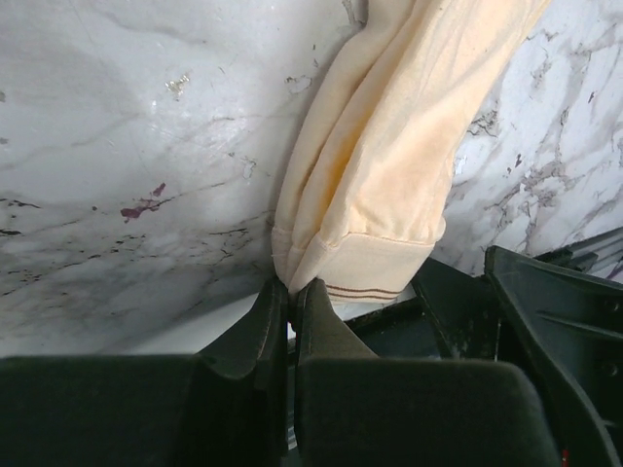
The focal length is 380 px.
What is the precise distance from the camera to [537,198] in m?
0.290

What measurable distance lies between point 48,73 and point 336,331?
3.32 inches

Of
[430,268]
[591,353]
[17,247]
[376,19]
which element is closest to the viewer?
[17,247]

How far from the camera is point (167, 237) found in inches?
4.58

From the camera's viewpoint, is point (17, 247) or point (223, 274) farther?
point (223, 274)

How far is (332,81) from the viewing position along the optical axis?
0.391 feet

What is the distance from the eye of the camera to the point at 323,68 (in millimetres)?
120

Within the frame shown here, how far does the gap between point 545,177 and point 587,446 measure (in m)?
0.185

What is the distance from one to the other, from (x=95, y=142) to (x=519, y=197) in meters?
0.264

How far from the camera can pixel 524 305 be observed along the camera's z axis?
0.167 m

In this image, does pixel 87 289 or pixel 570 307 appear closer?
pixel 87 289

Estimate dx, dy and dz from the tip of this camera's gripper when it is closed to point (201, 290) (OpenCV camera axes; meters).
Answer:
(-0.033, 0.000, -0.014)

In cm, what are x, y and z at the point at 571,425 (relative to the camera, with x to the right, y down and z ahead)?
(11.2, 8.2, 16.5)

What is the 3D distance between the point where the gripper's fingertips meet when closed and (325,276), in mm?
14

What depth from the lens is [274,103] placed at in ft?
0.379

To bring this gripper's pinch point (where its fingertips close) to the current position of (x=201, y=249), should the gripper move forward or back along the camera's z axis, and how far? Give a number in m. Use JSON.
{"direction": "back", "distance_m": 0.023}

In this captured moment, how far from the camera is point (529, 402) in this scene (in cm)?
3.2

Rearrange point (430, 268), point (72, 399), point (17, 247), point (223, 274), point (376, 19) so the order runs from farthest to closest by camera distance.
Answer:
point (430, 268)
point (223, 274)
point (376, 19)
point (17, 247)
point (72, 399)

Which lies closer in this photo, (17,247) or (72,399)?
(72,399)

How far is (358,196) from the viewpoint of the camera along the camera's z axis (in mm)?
128

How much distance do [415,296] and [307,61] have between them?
17.1cm

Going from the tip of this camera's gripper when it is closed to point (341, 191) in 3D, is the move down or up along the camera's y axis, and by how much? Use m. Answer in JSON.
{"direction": "up", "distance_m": 0.034}

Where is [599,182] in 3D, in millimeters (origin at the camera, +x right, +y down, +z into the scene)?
(278, -55, 369)

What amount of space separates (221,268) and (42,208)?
2.27 inches

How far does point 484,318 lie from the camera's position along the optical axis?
22.2 centimetres

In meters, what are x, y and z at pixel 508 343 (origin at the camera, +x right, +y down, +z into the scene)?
(0.112, 0.061, 0.220)

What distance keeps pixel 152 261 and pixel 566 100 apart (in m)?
0.255
